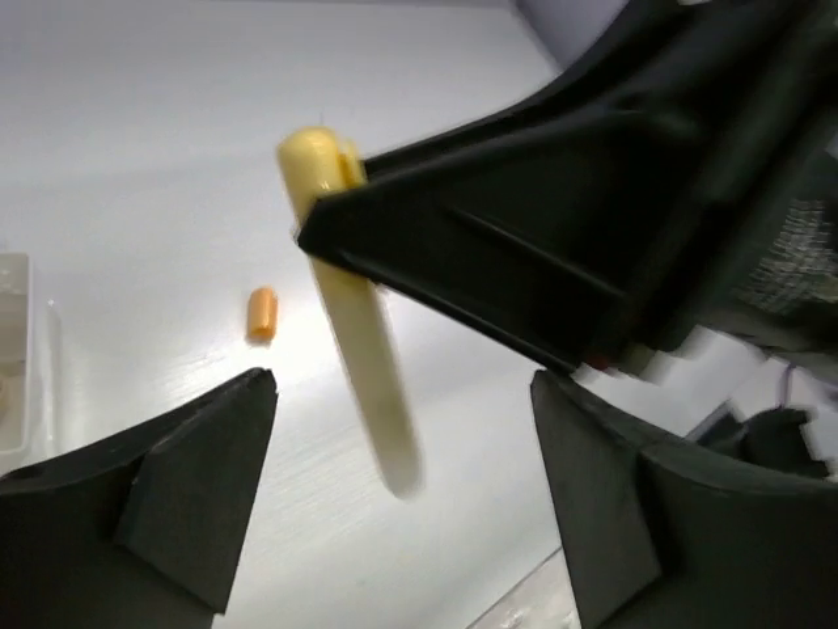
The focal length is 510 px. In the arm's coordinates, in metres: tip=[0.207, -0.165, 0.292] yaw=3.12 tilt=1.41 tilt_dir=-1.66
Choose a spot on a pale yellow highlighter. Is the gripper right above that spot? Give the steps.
Pale yellow highlighter: at (318, 164)
Spot straight below the gripper: (396, 383)
Gap right in the image ≈ -0.037 m
Gap up in the image ≈ 0.035 m
Image right, in the arm's axes = (cos(yaw), sin(yaw)) = (cos(3.12), sin(3.12)) = (-1.000, 0.022)
Image up, in the arm's axes = (-sin(yaw), cos(yaw)) = (-0.022, -1.000)
Move = gap right * image right + gap up * image up = -0.037 * (-1.000, 0.022) + 0.035 * (-0.022, -1.000) = (0.036, -0.036) m
Goal = tip + move = (0.207, -0.165) + (0.036, -0.036) = (0.243, -0.201) m
Length of the move = sqrt(0.036^2 + (-0.036)^2) = 0.051 m
Lined up (within 0.02 m)? 0.051 >= 0.02, so no
